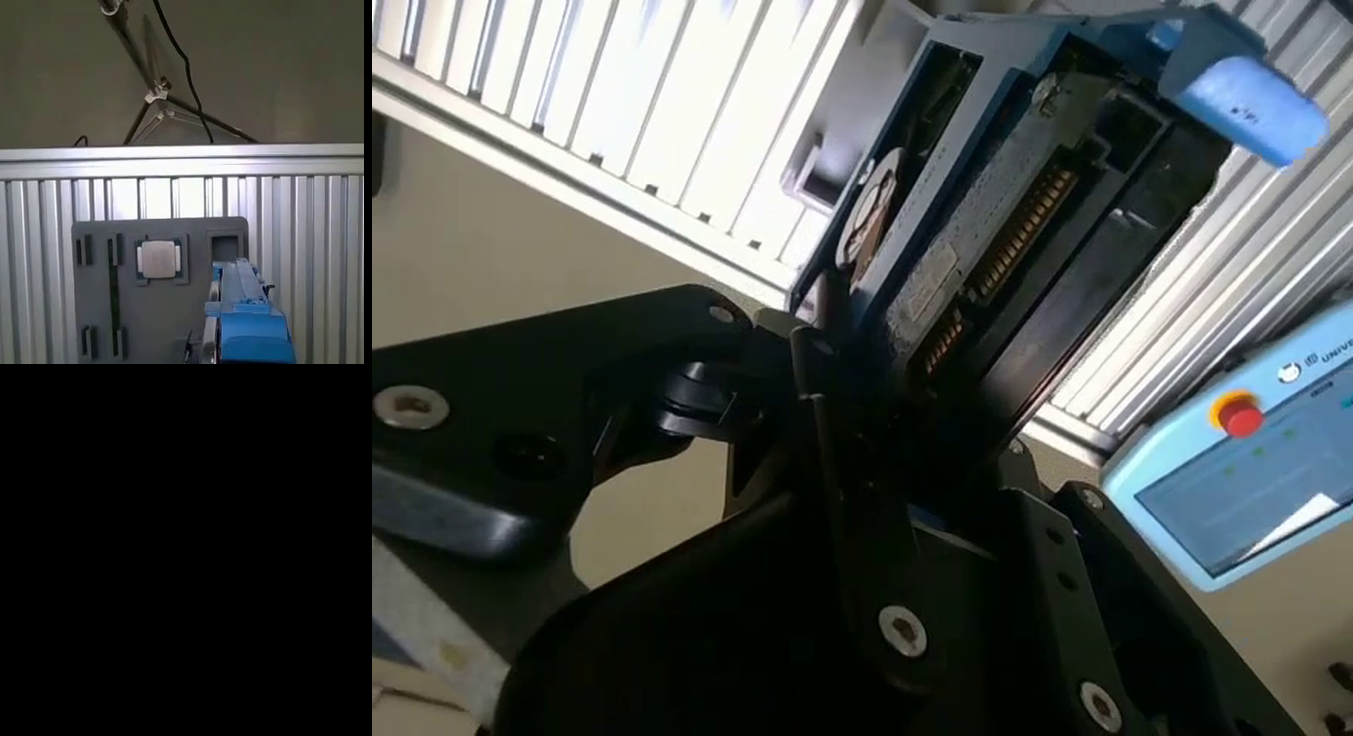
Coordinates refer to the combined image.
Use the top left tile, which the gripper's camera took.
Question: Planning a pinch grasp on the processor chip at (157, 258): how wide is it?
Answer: Approximately 50 millimeters.

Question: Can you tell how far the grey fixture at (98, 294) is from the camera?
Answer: Approximately 453 millimeters.

